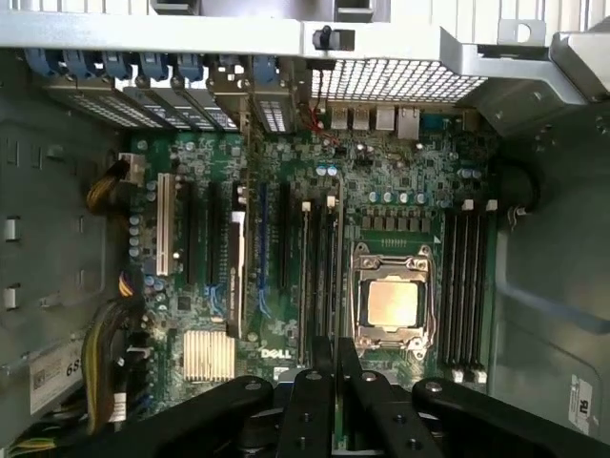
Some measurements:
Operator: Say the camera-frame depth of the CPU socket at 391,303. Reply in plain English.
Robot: From the viewpoint of this photo, the CPU socket at 391,303 is 12.8 inches away.
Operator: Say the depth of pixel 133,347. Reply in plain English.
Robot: From the viewpoint of this photo, pixel 133,347 is 12.9 inches away.
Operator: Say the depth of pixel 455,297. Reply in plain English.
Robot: From the viewpoint of this photo, pixel 455,297 is 12.9 inches away.
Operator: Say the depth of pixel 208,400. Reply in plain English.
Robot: From the viewpoint of this photo, pixel 208,400 is 3.6 inches away.
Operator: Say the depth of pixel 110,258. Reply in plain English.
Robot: From the viewpoint of this photo, pixel 110,258 is 12.1 inches away.
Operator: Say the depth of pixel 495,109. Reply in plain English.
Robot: From the viewpoint of this photo, pixel 495,109 is 10.0 inches away.
